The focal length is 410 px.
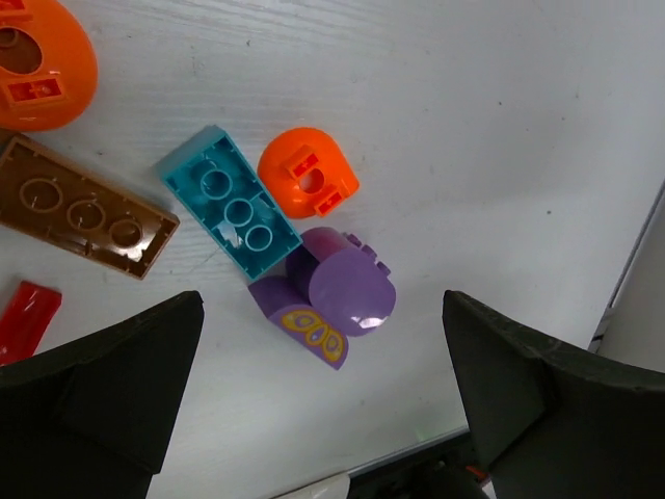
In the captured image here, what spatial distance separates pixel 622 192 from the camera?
1.181ft

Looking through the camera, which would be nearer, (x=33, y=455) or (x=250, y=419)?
(x=33, y=455)

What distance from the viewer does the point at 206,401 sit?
240mm

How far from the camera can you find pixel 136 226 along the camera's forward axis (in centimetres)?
17.0

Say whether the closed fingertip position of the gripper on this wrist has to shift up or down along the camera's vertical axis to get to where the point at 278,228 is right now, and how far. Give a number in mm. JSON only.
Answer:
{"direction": "up", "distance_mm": 29}

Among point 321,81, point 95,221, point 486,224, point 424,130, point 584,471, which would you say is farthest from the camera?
point 486,224

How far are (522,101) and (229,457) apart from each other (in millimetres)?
301

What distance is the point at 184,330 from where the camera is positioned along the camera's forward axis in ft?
0.442

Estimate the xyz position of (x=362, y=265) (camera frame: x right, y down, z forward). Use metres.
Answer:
(0.014, 0.005, 0.211)

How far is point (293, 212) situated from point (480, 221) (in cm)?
14.6

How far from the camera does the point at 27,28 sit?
0.126 metres

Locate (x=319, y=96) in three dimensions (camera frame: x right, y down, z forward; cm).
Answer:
(-0.8, -7.7, 19.5)

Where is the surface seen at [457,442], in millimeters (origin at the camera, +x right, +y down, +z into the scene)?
(121, 185, 399)

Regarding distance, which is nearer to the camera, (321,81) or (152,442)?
(152,442)

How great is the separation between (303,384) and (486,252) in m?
0.164

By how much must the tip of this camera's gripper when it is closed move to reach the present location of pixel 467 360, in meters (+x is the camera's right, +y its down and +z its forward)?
(0.046, 0.015, -0.027)

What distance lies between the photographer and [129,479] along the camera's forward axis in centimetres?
9.9

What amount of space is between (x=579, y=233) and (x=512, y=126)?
14.9 cm

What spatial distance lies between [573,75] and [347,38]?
173mm

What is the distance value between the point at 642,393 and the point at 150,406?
0.361ft

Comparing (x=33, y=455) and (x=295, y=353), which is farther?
(x=295, y=353)

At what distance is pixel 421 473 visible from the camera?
376 mm

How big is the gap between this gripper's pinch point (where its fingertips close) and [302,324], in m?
0.063

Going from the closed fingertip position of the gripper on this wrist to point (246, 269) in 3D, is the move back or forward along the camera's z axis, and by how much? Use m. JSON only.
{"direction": "forward", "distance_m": 0.040}

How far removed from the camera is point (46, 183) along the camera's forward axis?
0.494 ft

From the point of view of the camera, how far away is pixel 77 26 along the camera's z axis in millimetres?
140

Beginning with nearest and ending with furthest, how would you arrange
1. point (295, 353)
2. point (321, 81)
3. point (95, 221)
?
point (95, 221) < point (321, 81) < point (295, 353)
